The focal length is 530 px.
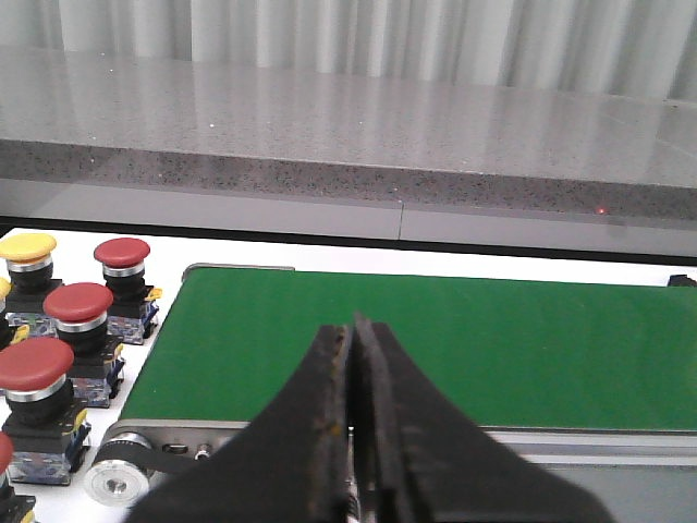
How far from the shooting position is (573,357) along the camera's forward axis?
0.322m

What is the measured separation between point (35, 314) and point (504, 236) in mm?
459

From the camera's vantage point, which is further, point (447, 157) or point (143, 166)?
point (447, 157)

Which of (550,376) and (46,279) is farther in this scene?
(46,279)

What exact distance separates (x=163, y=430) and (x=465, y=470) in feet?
0.720

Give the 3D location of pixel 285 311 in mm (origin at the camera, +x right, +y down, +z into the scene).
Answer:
(-41, 48, 345)

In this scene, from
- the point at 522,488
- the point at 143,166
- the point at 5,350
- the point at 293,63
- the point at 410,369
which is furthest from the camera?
the point at 293,63

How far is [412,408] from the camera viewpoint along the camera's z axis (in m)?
0.080

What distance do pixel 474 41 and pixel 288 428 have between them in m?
1.144

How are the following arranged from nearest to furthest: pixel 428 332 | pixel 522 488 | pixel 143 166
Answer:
pixel 522 488
pixel 428 332
pixel 143 166

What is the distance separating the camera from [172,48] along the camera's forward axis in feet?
3.592

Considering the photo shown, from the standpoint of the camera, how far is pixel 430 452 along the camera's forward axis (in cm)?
6.7

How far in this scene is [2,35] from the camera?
108.1 cm

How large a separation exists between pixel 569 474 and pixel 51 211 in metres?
0.547

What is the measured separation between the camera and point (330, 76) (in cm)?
109.4

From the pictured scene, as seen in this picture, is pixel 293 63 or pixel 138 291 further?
pixel 293 63

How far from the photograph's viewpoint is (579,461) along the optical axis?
27.2cm

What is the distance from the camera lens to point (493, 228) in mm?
596

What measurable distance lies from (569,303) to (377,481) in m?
0.339

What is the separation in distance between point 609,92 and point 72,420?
1178 mm

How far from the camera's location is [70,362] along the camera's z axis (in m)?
0.280

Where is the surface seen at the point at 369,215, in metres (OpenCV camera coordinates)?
(0.022, -0.024, 0.583)

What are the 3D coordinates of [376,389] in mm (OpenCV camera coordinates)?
(5, 26, 92)
